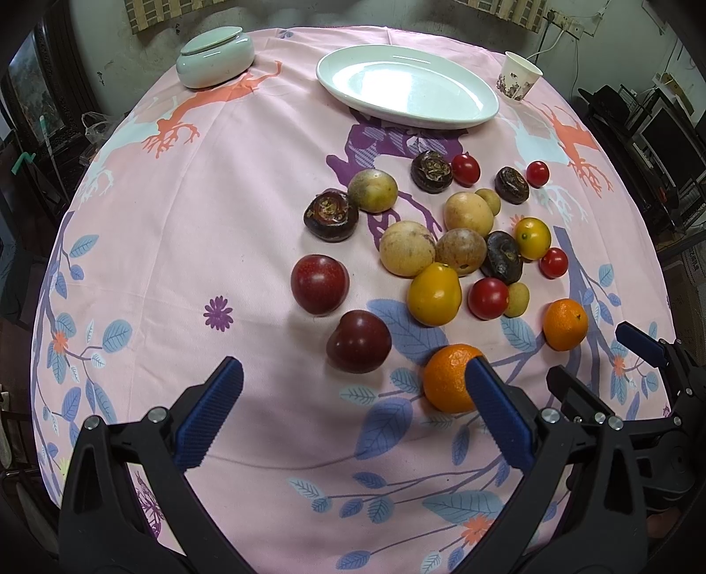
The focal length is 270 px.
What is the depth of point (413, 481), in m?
0.147
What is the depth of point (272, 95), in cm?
29.1
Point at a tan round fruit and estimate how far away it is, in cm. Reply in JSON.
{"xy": [408, 246], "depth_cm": 18.1}
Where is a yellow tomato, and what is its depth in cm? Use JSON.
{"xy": [435, 297], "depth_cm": 16.9}
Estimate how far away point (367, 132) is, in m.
0.261
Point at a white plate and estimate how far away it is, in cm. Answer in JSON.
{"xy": [408, 86], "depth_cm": 31.3}
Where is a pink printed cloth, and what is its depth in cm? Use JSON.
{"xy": [327, 469], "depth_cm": 15.0}
